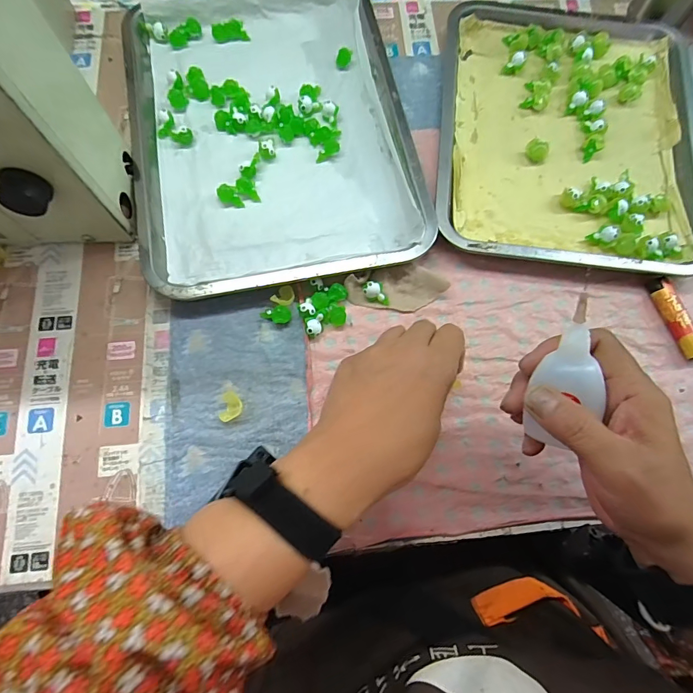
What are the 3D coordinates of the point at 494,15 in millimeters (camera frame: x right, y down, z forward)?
(164, -363, 456)

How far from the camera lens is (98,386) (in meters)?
0.341

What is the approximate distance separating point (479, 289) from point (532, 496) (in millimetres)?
189

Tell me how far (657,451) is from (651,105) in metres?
0.415

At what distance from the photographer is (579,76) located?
0.437 metres

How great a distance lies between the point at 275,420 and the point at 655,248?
38.3 cm

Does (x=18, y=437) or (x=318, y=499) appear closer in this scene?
(x=318, y=499)

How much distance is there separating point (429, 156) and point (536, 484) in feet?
1.089

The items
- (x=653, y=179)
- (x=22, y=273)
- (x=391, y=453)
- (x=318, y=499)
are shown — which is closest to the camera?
(x=318, y=499)

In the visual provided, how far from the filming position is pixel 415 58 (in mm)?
460

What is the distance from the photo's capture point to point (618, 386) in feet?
0.760

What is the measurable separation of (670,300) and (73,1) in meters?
0.700

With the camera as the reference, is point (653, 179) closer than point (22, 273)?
No

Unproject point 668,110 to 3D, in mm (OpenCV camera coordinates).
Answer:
(337, -246, 423)

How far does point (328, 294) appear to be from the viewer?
358 mm

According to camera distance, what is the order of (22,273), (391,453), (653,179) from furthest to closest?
1. (653,179)
2. (22,273)
3. (391,453)

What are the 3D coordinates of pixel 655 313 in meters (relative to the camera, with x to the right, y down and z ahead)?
(0.288, -0.030, 0.367)

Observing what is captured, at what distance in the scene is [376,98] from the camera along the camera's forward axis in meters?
0.431

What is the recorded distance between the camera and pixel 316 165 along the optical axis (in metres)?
0.410

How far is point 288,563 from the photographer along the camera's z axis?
0.200 m

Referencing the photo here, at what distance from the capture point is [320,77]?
447mm

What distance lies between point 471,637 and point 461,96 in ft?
1.660

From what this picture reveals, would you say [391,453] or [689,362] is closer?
[391,453]
